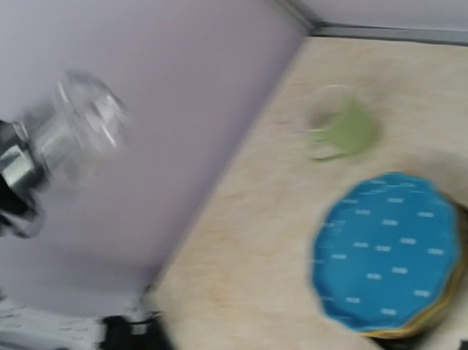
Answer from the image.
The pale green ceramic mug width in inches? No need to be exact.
4 inches.
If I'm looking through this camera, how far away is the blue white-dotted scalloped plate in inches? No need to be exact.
19 inches.
